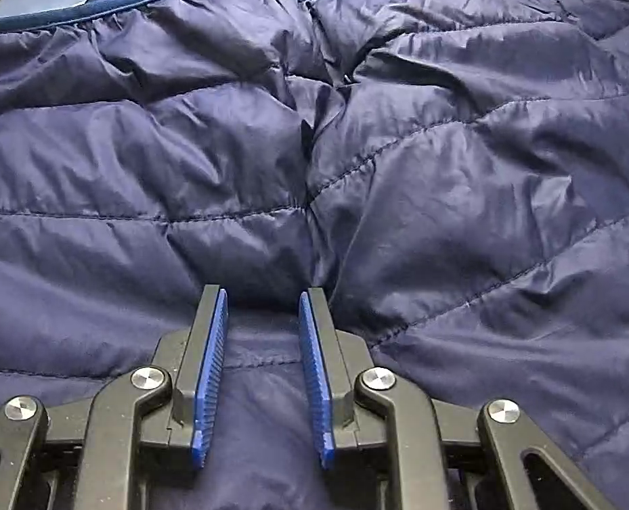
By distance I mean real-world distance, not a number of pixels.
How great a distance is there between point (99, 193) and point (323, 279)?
0.078 m

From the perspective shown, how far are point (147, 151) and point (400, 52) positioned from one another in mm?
98

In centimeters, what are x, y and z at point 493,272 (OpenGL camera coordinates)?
(5.4, -0.7, -11.8)

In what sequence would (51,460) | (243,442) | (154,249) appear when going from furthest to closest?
(154,249) > (243,442) > (51,460)

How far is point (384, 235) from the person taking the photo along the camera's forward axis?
0.120 meters

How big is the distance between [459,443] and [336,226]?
0.075 meters

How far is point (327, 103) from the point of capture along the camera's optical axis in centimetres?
14.0

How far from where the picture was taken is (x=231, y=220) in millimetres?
126

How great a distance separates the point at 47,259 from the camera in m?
0.115

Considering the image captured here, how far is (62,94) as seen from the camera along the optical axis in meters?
0.136

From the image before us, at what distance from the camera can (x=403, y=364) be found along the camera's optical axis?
113mm

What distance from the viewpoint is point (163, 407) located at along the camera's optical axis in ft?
0.245

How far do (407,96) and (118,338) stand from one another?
121 millimetres

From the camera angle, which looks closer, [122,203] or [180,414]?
[180,414]

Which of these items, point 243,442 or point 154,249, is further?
point 154,249

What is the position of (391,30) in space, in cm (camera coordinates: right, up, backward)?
(3.2, 8.5, -14.2)

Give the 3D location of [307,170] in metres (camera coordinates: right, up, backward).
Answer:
(-0.002, 0.027, -0.132)

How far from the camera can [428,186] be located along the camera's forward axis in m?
0.122

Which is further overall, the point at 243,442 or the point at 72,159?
the point at 72,159

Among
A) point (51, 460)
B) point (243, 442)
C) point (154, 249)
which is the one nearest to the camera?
point (51, 460)

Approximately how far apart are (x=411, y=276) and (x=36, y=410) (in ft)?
0.330

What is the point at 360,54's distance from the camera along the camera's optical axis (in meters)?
0.144

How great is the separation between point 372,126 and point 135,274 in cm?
8.9
